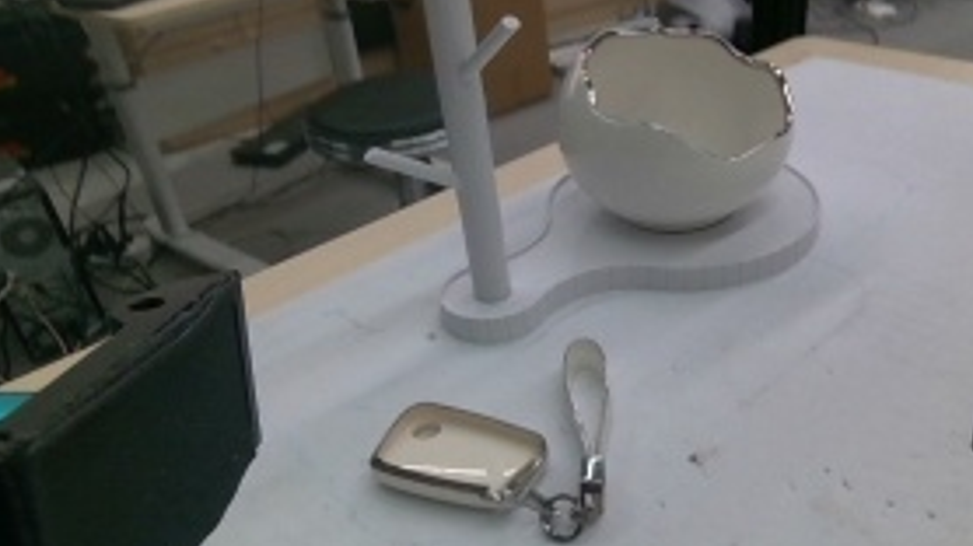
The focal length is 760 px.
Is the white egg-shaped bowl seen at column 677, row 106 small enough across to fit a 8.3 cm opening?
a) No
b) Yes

a)

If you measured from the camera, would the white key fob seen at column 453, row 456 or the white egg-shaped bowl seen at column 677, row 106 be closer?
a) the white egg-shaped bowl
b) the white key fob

b)

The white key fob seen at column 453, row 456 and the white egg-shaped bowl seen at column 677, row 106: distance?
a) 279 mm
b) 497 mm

a)

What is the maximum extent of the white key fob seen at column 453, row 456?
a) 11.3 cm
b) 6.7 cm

b)

